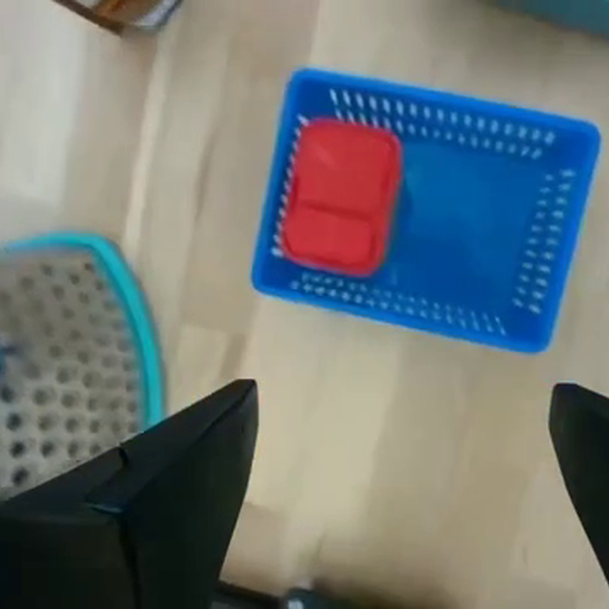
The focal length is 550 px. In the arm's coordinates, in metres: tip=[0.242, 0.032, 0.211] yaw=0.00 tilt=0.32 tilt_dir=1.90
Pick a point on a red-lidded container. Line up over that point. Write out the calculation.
Red-lidded container: pixel (349, 159)
Spot straight below the gripper: (409, 332)
Offset right in the image ~ -0.026 m
Offset up in the image ~ 0.079 m
Image right, in the arm's axes = (cos(yaw), sin(yaw)) = (cos(0.00), sin(0.00)) = (1.000, 0.000)
Image up, in the arm's axes = (-sin(yaw), cos(yaw)) = (0.000, 1.000)
Move = offset right * image right + offset up * image up = -0.026 * (1.000, 0.000) + 0.079 * (0.000, 1.000) = (-0.026, 0.079) m
Target = tip + move = (0.242, 0.032) + (-0.026, 0.079) = (0.216, 0.111) m
Distance to move = sqrt((-0.026)**2 + 0.079**2) = 0.083 m
Lined up to begin with (within 0.02 m)? 0.083 >= 0.02, so no
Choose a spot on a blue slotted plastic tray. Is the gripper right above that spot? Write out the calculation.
Blue slotted plastic tray: pixel (499, 159)
Spot straight below the gripper: (409, 332)
Offset right in the image ~ 0.051 m
Offset up in the image ~ 0.095 m
Image right, in the arm's axes = (cos(yaw), sin(yaw)) = (cos(0.00), sin(0.00)) = (1.000, 0.000)
Image up, in the arm's axes = (-sin(yaw), cos(yaw)) = (0.000, 1.000)
Move = offset right * image right + offset up * image up = 0.051 * (1.000, 0.000) + 0.095 * (0.000, 1.000) = (0.051, 0.095) m
Target = tip + move = (0.242, 0.032) + (0.051, 0.095) = (0.293, 0.127) m
Distance to move = sqrt(0.051**2 + 0.095**2) = 0.108 m
Lined up (within 0.02 m)? 0.108 >= 0.02, so no
